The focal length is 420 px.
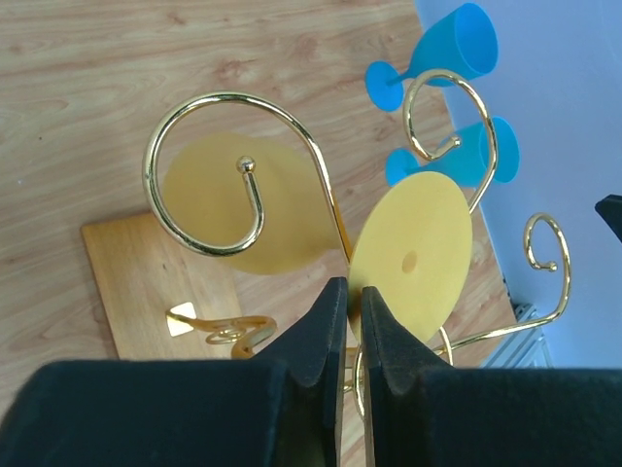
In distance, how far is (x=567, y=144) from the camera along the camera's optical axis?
2.044 ft

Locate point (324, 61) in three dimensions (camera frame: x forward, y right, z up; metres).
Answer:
(0.555, 0.019, 0.226)

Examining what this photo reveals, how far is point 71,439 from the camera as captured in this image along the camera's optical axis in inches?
1.27

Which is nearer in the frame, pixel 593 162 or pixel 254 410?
pixel 254 410

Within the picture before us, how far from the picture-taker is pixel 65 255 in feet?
1.276

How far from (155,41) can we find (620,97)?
0.597m

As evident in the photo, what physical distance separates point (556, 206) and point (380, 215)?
0.664 m

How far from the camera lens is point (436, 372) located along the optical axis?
0.033 meters

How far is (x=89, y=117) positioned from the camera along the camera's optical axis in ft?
1.333

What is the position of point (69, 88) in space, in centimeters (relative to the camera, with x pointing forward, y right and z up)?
(39.9, -21.5, 13.0)

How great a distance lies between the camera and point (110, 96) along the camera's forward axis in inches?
16.42

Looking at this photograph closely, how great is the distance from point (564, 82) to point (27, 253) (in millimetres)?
698

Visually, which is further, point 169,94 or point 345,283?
point 169,94

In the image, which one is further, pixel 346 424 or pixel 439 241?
pixel 346 424

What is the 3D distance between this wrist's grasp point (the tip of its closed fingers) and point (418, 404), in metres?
0.114

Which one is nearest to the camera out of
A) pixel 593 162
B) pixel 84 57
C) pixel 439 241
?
pixel 439 241

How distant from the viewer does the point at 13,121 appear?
0.376 m

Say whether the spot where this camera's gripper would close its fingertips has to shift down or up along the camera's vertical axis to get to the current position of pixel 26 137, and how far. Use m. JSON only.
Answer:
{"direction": "up", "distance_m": 0.101}

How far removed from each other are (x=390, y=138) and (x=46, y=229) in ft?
1.427

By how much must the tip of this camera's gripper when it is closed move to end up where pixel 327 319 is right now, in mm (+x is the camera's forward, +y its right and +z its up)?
(-43, -11, -2)

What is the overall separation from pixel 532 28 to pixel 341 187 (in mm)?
383

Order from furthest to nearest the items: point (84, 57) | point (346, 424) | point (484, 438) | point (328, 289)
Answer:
1. point (346, 424)
2. point (84, 57)
3. point (328, 289)
4. point (484, 438)

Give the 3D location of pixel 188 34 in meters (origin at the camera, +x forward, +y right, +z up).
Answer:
(0.461, -0.129, 0.211)

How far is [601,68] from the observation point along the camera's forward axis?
1.795 ft

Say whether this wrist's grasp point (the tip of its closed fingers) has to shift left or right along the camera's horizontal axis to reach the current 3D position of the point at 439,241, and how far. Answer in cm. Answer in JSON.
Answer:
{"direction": "right", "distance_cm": 3.8}

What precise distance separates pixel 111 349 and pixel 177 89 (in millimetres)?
264

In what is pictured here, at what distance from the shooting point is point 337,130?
1.836ft
